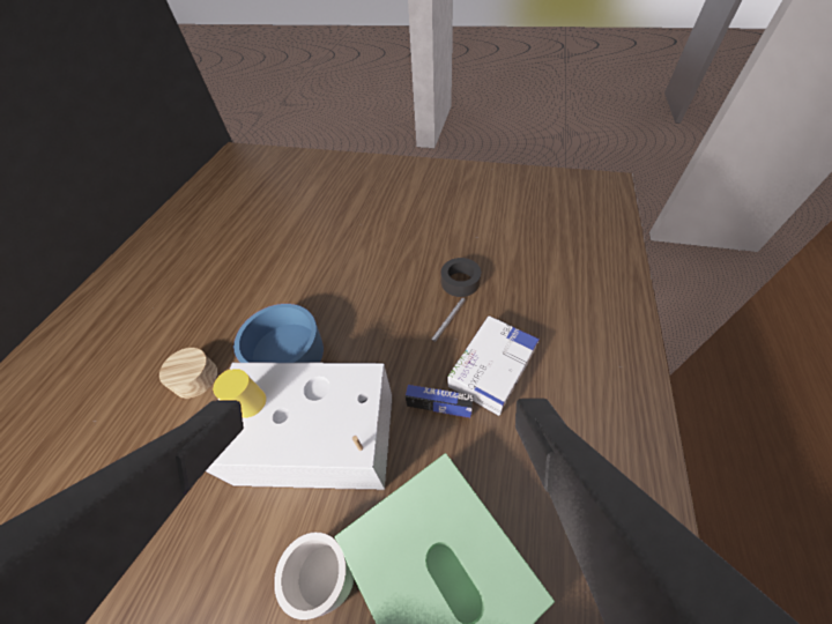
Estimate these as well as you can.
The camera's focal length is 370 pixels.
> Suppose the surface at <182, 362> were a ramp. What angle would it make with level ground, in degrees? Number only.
0
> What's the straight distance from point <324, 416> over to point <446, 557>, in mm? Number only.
139
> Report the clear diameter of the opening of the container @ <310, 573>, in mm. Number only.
40
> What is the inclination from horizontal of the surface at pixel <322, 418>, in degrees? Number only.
0
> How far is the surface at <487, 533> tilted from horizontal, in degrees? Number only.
0
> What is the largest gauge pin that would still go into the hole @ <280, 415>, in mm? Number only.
14
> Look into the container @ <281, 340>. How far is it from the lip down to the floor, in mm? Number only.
30
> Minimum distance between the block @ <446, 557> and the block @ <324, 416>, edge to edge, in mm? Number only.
17
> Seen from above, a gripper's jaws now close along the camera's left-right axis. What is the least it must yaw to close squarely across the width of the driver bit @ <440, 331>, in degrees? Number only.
38
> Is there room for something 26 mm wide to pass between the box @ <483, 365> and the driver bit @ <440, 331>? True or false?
True.
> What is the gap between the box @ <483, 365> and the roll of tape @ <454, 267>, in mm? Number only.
52
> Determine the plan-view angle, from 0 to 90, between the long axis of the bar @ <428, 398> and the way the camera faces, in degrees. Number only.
74
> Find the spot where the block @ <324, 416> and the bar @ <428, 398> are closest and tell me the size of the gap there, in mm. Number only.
16
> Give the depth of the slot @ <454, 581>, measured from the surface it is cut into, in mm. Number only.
20
